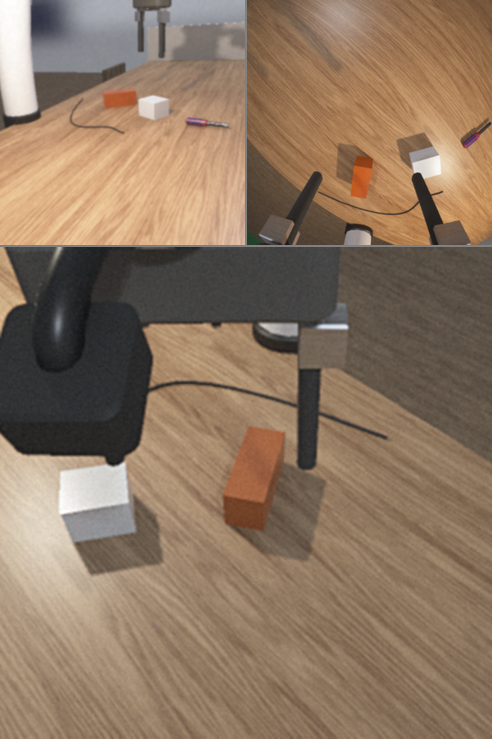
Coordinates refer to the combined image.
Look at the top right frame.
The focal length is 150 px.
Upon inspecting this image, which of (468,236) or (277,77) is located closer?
(277,77)

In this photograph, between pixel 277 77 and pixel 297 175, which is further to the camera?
pixel 297 175

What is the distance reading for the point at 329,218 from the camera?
1.462m

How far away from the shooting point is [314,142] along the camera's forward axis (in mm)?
300

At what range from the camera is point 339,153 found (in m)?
0.303

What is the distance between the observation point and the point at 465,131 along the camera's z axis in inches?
10.56

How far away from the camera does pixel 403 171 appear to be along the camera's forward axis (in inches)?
12.02

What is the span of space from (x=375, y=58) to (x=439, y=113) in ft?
0.517

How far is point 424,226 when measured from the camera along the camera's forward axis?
1.202 feet

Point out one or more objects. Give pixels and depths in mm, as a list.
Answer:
- screwdriver [474,136]: 256 mm
- block [361,176]: 271 mm

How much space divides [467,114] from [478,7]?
9.55 inches

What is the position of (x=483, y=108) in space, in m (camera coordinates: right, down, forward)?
(0.244, -0.031, 0.250)

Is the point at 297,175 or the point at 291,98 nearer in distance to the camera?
the point at 291,98

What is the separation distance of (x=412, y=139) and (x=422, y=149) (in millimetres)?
32

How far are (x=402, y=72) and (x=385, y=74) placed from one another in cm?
3.0

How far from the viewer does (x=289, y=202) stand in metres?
1.444

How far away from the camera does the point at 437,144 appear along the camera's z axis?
0.921 feet

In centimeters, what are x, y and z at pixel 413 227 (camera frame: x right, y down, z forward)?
(13.7, 33.1, 36.9)
